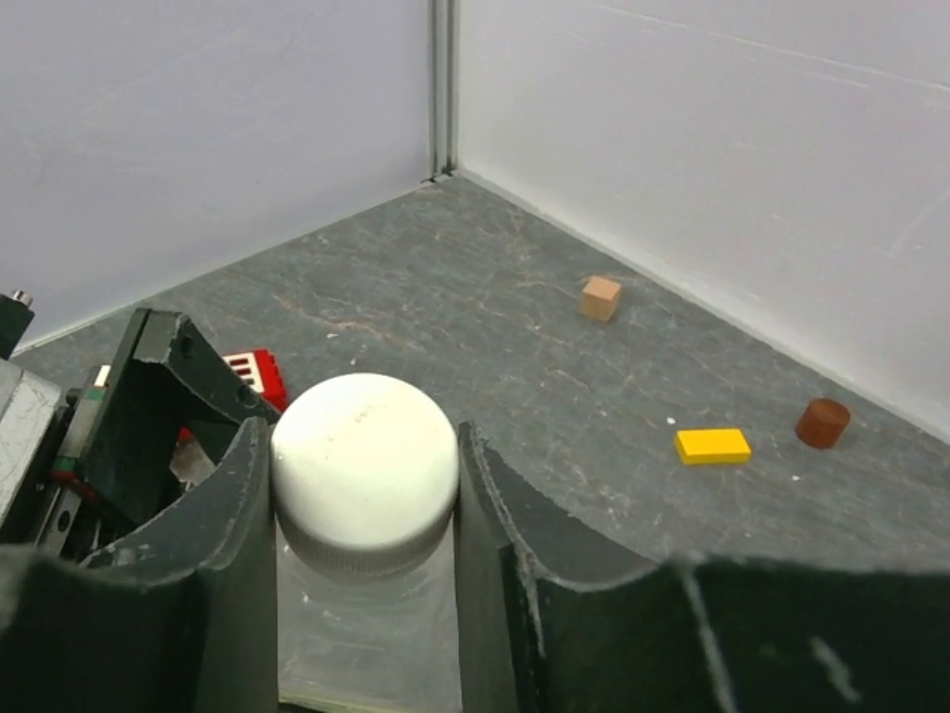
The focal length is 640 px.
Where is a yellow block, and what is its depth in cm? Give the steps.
Pixel: (710, 446)
Edge pixels: (677, 448), (748, 444)
Span in pixels = √((748 - 677)² + (448 - 444)²) = 71 px
Physical span ≈ 5.5 cm
Depth = focal length · physical span / span in pixels = 640 · 5.5 / 71 = 49.6 cm
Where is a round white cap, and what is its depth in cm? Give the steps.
Pixel: (364, 446)
Edge pixels: (365, 373), (365, 575)
Span in pixels = 575 - 373 = 202 px
Physical span ≈ 3.9 cm
Depth = focal length · physical span / span in pixels = 640 · 3.9 / 202 = 12.4 cm
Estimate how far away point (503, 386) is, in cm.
58.1
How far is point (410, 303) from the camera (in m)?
0.681
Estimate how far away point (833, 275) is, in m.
0.555
